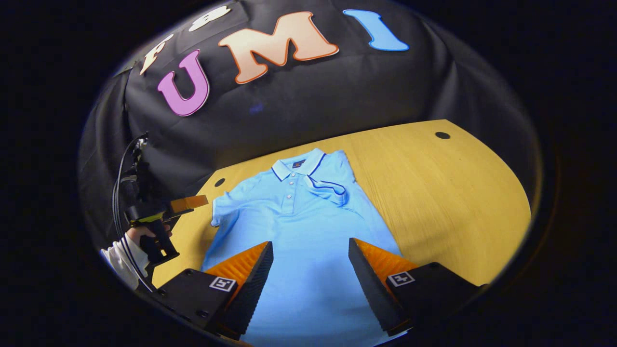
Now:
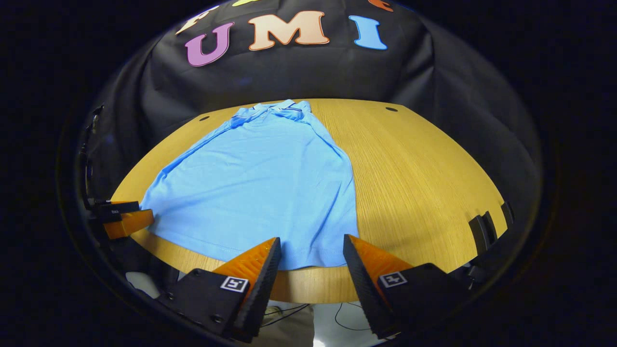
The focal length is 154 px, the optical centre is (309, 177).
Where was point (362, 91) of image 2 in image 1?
[400, 112]
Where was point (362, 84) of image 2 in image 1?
[398, 102]
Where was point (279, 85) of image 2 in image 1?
[296, 124]
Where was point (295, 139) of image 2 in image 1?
hidden
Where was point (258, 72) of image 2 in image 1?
[262, 112]
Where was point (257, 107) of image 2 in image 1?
[278, 166]
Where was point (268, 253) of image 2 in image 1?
on the gripper
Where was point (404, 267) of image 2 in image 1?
on the gripper
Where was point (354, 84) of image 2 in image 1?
[388, 104]
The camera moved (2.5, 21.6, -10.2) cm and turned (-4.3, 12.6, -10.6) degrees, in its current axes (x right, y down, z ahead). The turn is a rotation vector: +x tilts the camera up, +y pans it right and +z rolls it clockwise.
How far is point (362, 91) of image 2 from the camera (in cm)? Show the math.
Match in image 1: (400, 112)
Lens distortion: too large to triangulate
Depth by eye ~ 60.6 cm
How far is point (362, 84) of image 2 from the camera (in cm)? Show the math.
Match in image 1: (398, 102)
Lens distortion: too large to triangulate
Depth by eye ~ 57.5 cm
